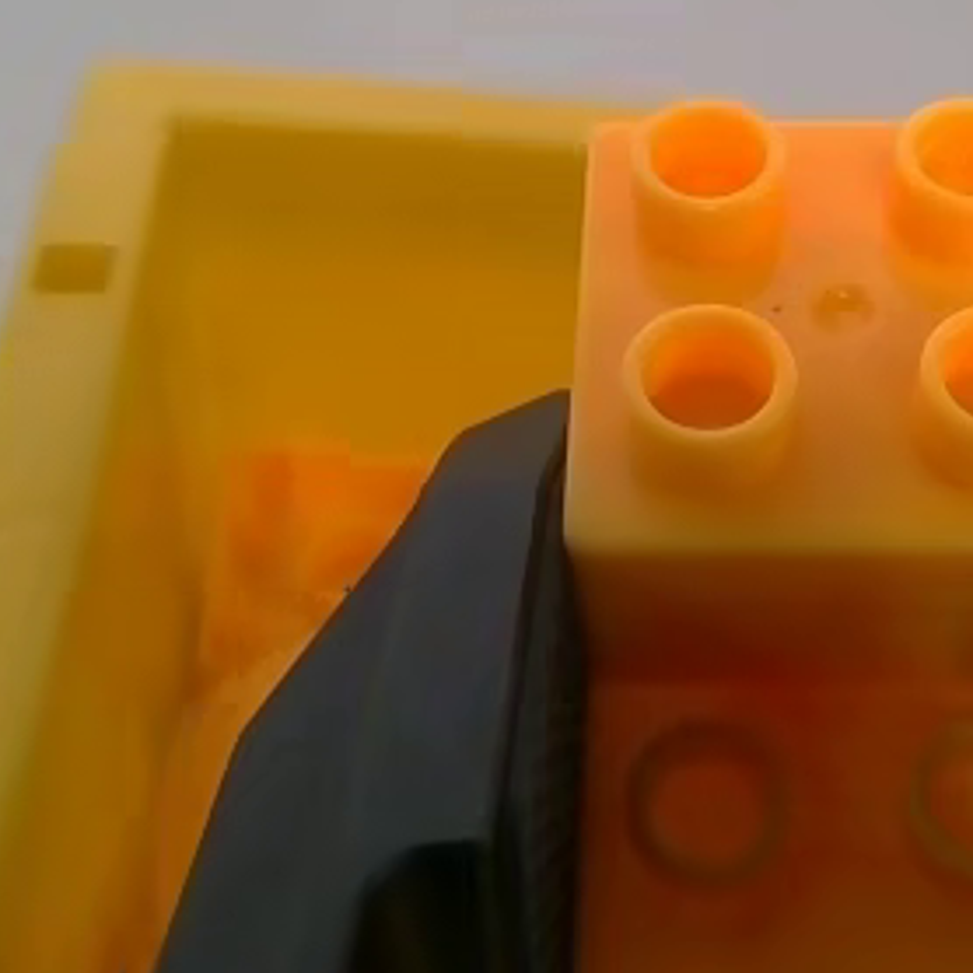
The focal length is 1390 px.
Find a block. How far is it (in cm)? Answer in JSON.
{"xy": [852, 460], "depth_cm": 7.8}
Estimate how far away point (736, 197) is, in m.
0.082
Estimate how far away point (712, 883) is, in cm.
7.8
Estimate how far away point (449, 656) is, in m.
0.068
